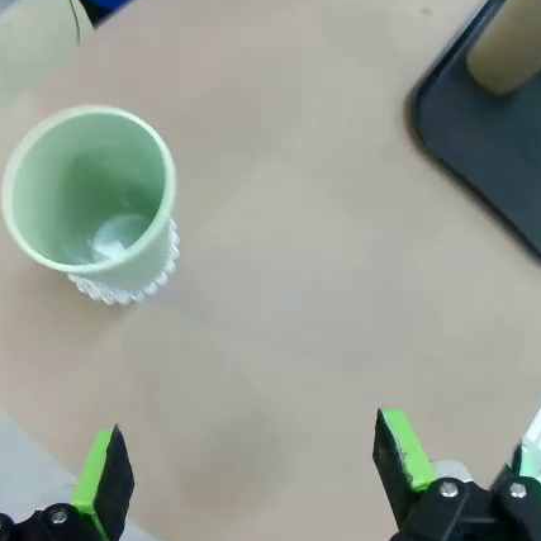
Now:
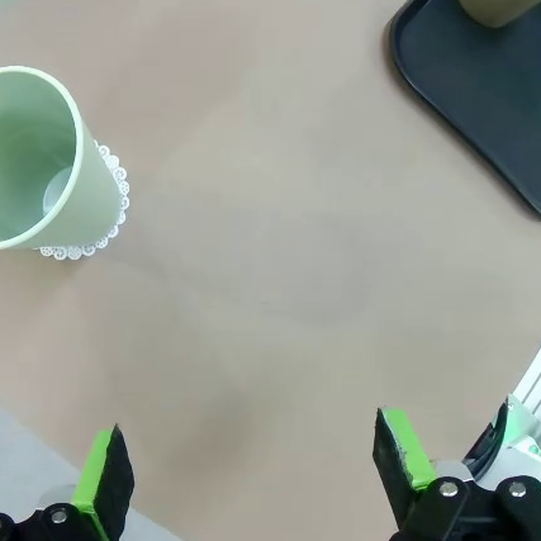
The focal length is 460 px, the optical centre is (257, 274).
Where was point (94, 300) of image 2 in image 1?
[142, 344]
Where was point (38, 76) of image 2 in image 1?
[126, 118]
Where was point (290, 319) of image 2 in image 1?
[328, 363]
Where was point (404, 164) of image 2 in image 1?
[426, 219]
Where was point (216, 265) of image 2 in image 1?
[259, 312]
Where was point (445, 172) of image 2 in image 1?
[462, 227]
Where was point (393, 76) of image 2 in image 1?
[414, 141]
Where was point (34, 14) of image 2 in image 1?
[85, 70]
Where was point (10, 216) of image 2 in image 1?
[72, 256]
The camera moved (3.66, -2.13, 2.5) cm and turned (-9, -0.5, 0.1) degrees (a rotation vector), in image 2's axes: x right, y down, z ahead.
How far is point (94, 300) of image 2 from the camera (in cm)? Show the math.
Same point in image 1: (142, 344)
Lens distortion: too large to triangulate
Depth by eye ≈ 33.9 cm
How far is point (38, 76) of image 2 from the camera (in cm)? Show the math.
Same point in image 1: (126, 118)
Lens distortion: too large to triangulate
Depth by eye ≈ 18.0 cm
